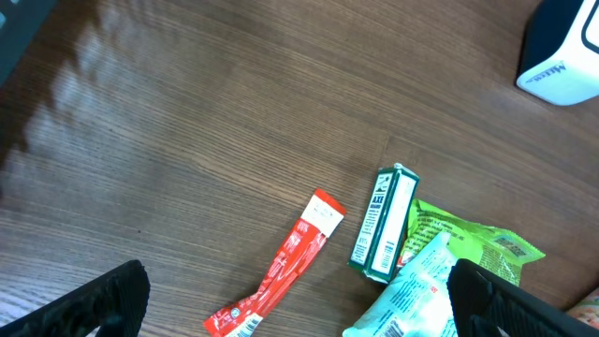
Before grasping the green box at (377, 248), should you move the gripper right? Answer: yes
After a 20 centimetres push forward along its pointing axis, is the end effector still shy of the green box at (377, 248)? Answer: no
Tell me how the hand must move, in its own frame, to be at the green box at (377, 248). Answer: 6.4 centimetres right, 9.6 centimetres down, 12.5 centimetres forward
